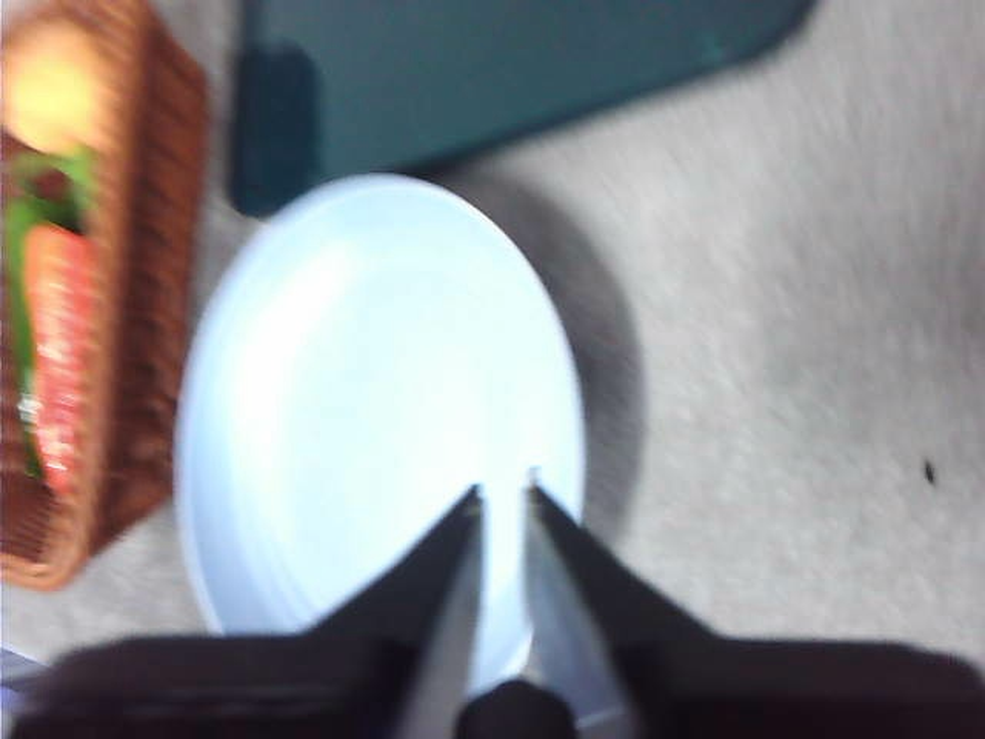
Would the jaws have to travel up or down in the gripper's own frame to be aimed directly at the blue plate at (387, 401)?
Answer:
Down
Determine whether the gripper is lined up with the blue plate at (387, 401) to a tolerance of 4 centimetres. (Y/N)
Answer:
N
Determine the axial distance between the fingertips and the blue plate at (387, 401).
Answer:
Roughly 14.8 centimetres
